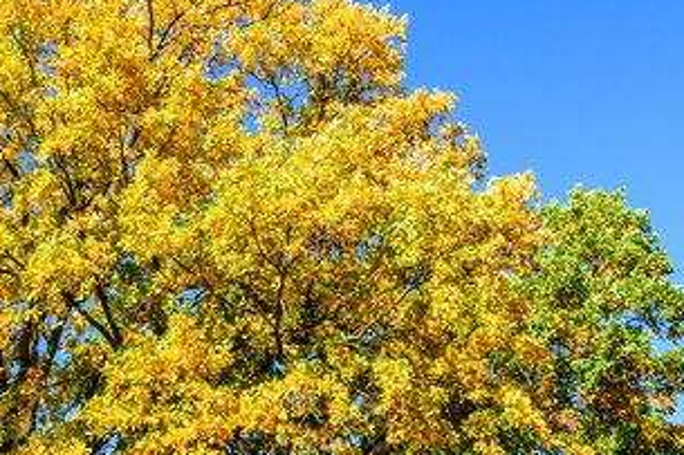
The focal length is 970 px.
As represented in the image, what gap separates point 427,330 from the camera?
13791mm

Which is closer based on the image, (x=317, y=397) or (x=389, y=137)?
(x=317, y=397)

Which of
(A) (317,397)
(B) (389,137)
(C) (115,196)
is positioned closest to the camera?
(A) (317,397)

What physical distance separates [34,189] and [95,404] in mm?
3460

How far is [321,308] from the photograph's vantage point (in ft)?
46.9

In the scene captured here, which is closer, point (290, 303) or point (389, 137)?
point (290, 303)

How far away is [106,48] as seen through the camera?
15.1 metres

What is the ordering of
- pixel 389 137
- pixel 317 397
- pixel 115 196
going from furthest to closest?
pixel 389 137, pixel 115 196, pixel 317 397

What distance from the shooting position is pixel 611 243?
21.3 meters

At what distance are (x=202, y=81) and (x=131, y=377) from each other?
224 inches

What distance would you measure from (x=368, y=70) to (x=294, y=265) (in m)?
9.27

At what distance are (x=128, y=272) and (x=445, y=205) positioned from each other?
5.60 m

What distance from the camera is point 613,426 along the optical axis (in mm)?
19062

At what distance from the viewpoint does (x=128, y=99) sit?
15.5m

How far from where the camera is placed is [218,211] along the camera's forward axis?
40.3ft

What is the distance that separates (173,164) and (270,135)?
3821mm

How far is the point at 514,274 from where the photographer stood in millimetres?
16516

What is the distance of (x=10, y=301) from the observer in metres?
14.0

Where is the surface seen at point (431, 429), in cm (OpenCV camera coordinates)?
(119, 270, 1308)

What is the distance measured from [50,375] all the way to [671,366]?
11.8 m

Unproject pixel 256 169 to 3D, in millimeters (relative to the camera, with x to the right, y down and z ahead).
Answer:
(-1127, -766, 12883)

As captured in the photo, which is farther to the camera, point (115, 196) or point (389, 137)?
point (389, 137)

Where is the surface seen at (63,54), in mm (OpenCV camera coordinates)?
(-4401, -2751, 15278)
